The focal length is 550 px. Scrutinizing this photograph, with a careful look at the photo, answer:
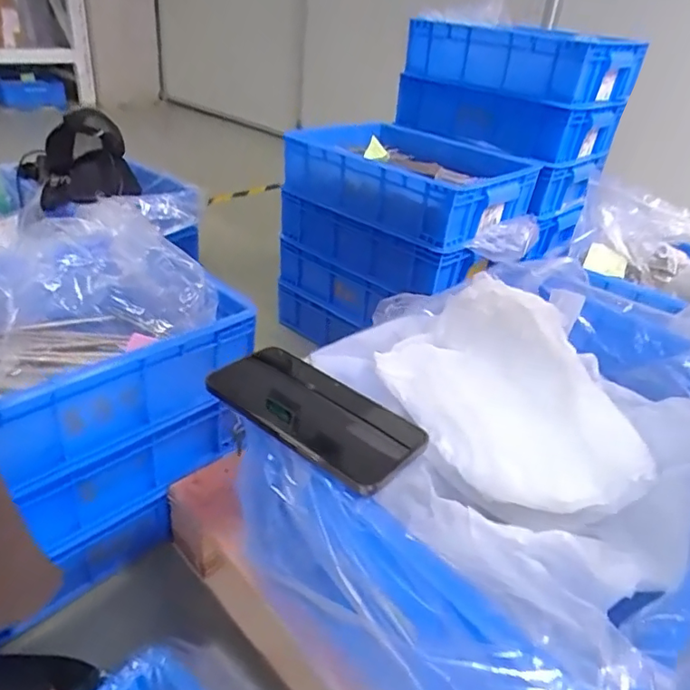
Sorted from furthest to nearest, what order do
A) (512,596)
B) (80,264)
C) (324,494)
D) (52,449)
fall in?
(80,264)
(52,449)
(324,494)
(512,596)

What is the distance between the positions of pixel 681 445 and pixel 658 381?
0.306ft

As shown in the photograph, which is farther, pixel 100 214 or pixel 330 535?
pixel 100 214

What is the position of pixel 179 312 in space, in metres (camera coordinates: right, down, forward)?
(-0.197, -0.038, 0.654)

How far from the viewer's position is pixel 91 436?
1.916 feet

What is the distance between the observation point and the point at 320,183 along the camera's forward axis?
3.457 ft

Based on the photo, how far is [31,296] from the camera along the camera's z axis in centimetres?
66.5

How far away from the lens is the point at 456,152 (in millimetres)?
1131

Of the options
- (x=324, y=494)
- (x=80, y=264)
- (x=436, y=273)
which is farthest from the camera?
(x=436, y=273)

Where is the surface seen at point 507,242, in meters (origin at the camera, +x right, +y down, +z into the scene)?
(0.285, -0.180, 0.961)

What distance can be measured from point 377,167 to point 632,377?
0.557 metres

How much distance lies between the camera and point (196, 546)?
2.232ft

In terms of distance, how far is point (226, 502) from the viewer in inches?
25.58

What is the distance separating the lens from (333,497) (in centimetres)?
34.8

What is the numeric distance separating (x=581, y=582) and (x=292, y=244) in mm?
923

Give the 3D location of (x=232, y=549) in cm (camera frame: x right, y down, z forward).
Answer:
(-12.5, 22.6, 60.7)

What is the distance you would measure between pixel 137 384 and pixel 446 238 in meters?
0.532

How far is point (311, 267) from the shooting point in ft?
3.722

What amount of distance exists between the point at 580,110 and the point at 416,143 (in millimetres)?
373

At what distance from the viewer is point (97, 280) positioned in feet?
2.335

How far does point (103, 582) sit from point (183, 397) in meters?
0.266

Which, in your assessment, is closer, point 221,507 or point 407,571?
point 407,571
